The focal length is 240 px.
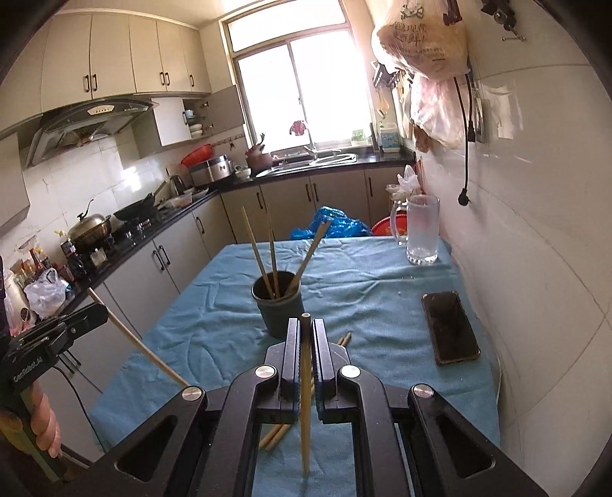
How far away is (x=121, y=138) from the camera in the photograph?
121.3 centimetres

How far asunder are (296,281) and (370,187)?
126.1cm

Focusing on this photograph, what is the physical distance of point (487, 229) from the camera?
1.565ft

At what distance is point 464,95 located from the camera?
38.8 centimetres

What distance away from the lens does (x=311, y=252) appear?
1.147 ft

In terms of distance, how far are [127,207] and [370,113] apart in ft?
6.459

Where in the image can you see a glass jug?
(421, 229)

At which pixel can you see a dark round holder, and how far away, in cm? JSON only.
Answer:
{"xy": [282, 308], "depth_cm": 36.6}

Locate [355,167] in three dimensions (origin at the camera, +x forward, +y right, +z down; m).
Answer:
(1.383, 0.342, -0.617)

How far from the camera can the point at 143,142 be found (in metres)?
1.352

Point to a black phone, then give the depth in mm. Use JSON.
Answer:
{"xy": [450, 327], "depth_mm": 335}

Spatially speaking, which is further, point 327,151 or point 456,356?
point 327,151

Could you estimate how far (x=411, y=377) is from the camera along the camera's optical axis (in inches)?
11.47

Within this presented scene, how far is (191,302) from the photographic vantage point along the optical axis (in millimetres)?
558

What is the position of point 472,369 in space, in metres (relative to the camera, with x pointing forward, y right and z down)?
(0.261, 0.262, 0.161)

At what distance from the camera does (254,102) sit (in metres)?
1.815

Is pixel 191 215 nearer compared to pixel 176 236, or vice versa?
pixel 176 236

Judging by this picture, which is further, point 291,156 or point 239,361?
point 291,156

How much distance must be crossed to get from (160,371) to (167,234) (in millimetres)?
1059

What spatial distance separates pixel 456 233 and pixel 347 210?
2.962ft
